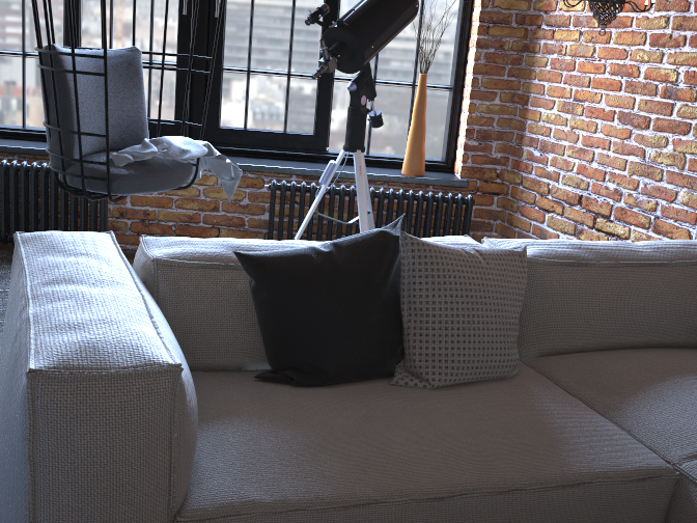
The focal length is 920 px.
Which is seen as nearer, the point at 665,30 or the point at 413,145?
the point at 665,30

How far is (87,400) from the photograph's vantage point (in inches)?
59.6

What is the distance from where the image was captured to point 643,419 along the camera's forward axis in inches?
88.8

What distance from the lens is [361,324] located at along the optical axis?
7.36ft

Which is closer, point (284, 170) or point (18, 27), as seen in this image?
point (284, 170)

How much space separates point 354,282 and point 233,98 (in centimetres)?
4075

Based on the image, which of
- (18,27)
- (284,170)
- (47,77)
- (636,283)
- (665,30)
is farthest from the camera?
(18,27)

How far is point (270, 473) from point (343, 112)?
4117 cm

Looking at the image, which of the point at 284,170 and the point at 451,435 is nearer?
the point at 451,435

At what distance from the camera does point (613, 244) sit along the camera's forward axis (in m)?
2.86

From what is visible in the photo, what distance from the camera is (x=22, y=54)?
4945 mm

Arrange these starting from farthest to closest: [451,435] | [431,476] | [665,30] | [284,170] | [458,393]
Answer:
1. [284,170]
2. [665,30]
3. [458,393]
4. [451,435]
5. [431,476]

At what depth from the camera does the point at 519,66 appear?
482cm

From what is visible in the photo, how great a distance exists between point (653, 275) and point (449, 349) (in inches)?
33.7

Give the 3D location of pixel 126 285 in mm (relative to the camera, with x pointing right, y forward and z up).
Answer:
(-495, 2028, -54)

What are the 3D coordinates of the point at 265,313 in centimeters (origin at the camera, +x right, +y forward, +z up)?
(-20, 221, -13)

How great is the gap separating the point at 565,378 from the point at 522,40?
271 cm

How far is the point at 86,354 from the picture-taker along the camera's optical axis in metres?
1.57

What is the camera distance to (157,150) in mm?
3372

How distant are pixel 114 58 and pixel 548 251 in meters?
1.87

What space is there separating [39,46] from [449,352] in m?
1.93

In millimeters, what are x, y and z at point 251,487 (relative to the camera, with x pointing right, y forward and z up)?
(-186, 1750, -432)

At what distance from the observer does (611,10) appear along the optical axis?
3.75 metres
